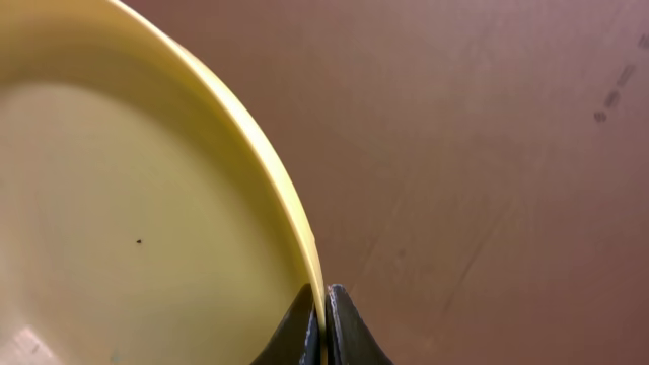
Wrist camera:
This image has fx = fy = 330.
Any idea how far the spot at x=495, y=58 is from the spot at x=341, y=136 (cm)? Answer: 22.5
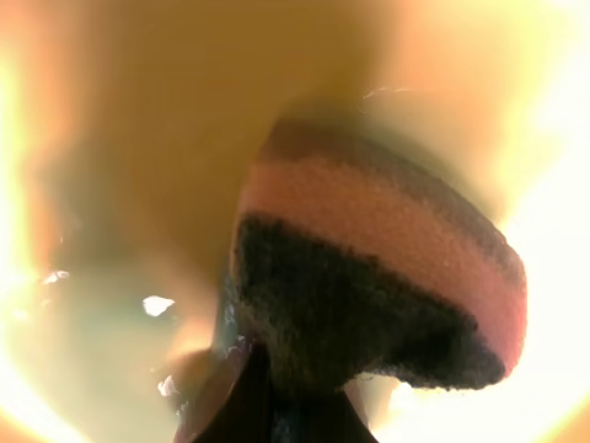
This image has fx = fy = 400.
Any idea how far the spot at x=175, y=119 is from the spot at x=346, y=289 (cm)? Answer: 4.1
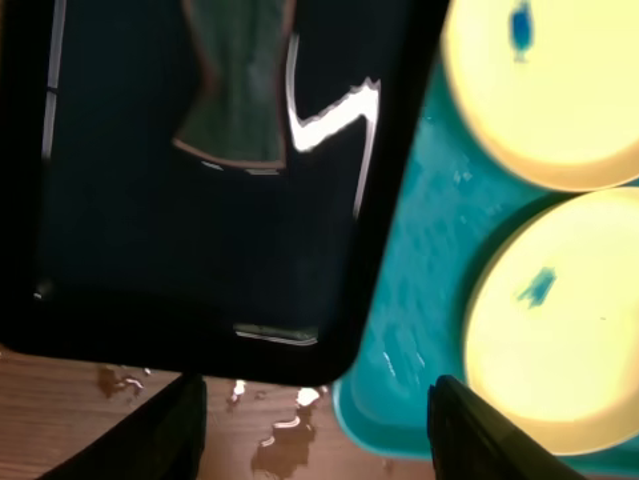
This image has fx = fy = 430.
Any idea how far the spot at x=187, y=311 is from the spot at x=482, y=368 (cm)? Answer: 19.9
